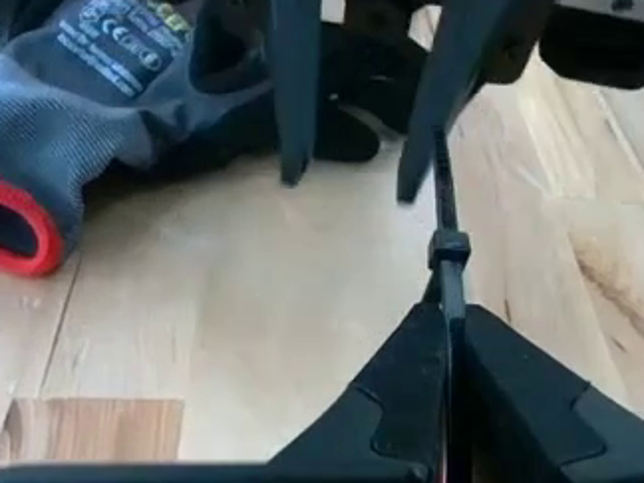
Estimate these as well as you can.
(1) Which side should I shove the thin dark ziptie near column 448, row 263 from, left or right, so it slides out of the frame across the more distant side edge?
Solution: right
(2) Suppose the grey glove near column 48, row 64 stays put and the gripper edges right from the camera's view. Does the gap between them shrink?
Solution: no
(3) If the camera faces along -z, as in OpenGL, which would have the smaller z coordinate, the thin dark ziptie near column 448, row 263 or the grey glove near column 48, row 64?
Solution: the grey glove
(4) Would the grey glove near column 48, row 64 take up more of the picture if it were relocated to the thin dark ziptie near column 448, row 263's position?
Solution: yes
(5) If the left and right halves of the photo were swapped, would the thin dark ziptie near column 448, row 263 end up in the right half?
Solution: no
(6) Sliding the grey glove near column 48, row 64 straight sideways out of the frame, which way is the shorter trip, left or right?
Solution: left
